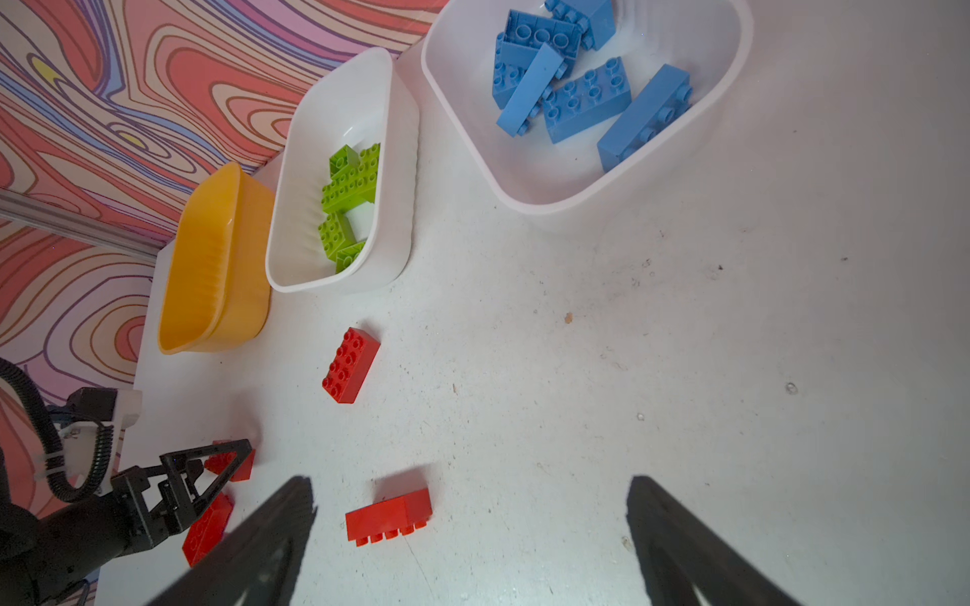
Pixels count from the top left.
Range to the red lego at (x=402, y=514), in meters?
about 0.252 m
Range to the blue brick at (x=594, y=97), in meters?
about 0.257 m
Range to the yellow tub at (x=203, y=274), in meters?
about 0.528 m
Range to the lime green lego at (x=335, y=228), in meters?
about 0.385 m
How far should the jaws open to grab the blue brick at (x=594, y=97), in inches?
about 1.5 in
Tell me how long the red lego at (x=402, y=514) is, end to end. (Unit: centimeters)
about 7.0 cm
